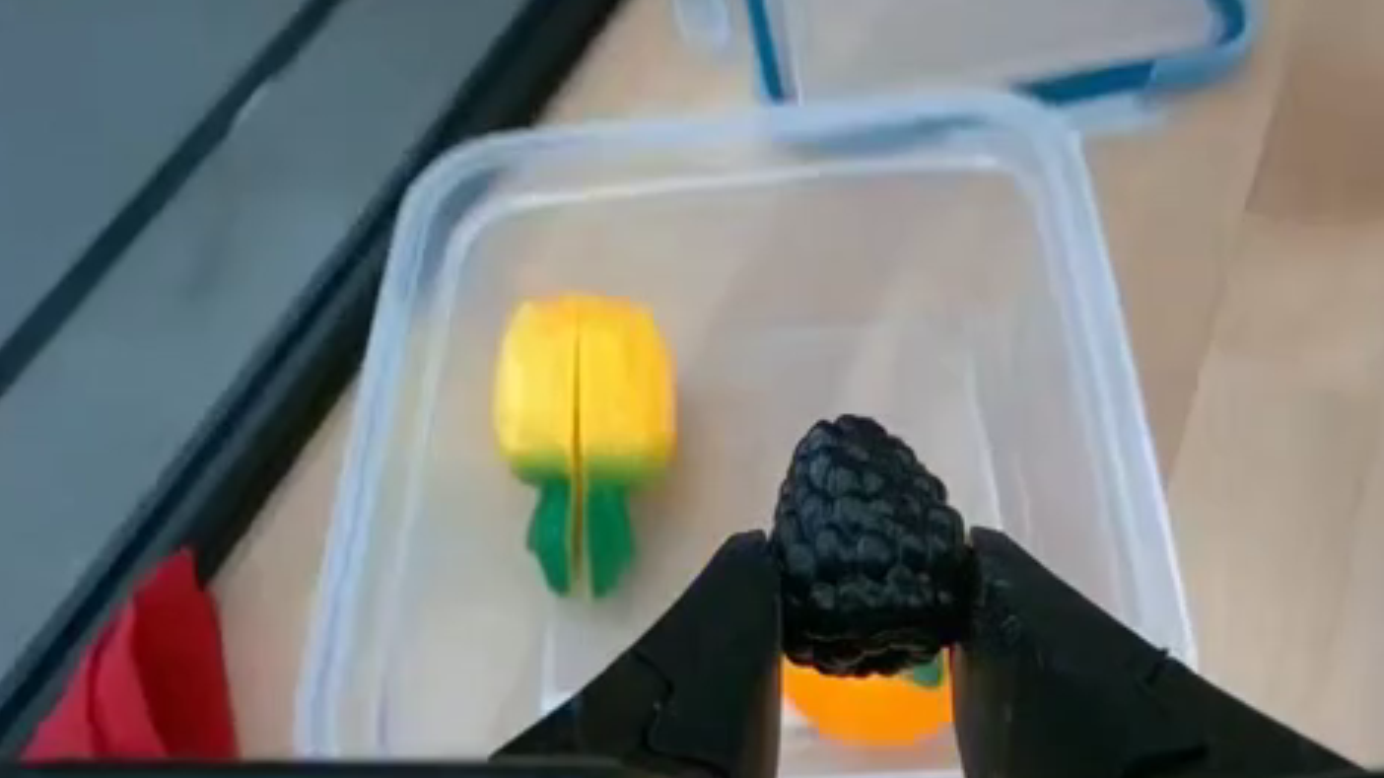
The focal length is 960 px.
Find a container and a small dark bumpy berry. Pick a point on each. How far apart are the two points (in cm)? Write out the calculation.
Container: at (853, 244), depth ~ 30.5 cm
Small dark bumpy berry: at (867, 525), depth ~ 9.7 cm
Difference in the image plane ~ 6.6 cm
Depth difference = 30.5 - 9.7 = 20.8 cm
Straight-line distance = sqrt(difference in the image plane**2 + depth difference**2) = sqrt(6.6**2 + 20.8**2) = 21.8 cm
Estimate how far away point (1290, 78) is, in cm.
31.8
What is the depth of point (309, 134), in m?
1.425
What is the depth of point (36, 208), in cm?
162.3
